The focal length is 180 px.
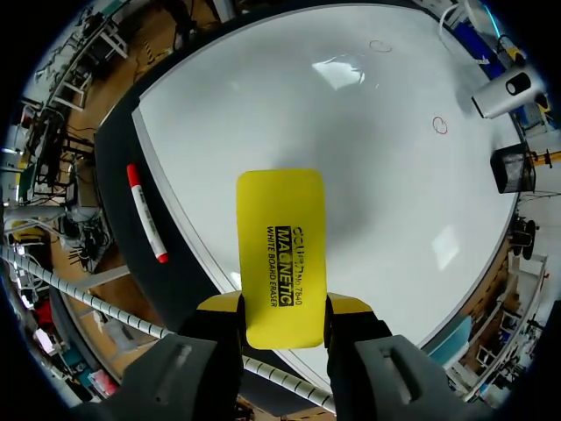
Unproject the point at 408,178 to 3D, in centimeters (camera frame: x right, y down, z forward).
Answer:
(14.2, -4.1, 17.5)

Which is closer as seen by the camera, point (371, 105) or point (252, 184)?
point (252, 184)

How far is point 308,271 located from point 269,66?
23.7 centimetres

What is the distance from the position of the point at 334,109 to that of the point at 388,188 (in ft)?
0.346

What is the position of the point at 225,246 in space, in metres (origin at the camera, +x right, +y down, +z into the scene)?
(-0.061, 0.032, 0.182)

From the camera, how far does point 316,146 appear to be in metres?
0.178

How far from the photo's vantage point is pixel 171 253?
0.189m

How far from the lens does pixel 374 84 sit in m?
0.174

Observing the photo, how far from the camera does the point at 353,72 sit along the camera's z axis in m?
0.175

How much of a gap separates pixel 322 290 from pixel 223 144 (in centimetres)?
17.1

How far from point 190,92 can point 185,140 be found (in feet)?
0.248

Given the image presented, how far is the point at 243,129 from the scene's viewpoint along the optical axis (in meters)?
0.181

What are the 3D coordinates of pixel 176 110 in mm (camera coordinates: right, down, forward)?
(-142, -137, 184)

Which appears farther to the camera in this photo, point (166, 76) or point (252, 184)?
point (166, 76)

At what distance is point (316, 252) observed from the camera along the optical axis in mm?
89

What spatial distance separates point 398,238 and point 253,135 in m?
0.192

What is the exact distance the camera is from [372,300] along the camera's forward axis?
0.177 meters

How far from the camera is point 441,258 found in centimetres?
17.4

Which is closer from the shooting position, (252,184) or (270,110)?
(252,184)

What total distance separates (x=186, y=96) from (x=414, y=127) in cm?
29.9

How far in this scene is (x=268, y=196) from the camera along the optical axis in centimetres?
9.1
